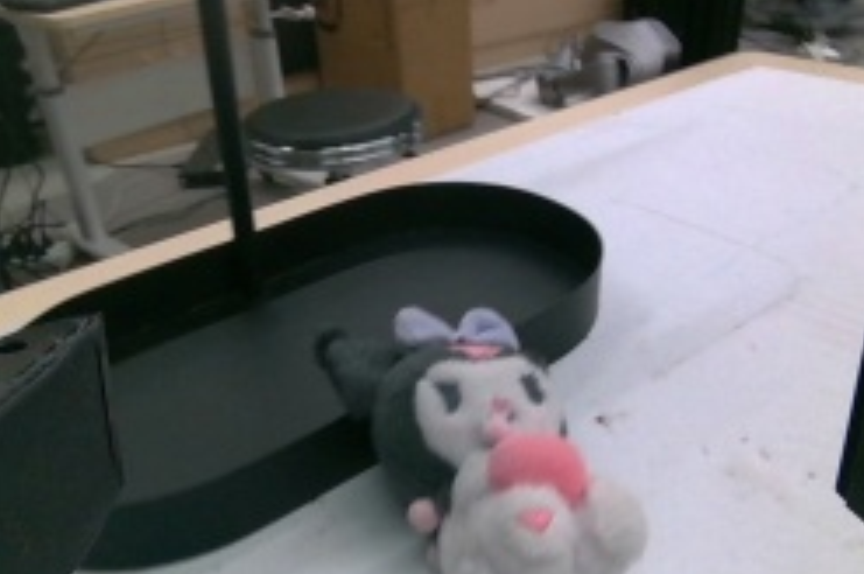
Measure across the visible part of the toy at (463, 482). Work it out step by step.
Real size ≈ 5.2 cm
Opposite edges: (408, 511), (563, 431)
Size in pixels = √((563 - 408)² + (511 - 431)²) = 174 px
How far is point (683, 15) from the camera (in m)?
2.737
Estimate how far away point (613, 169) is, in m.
0.511
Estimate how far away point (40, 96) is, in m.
1.616
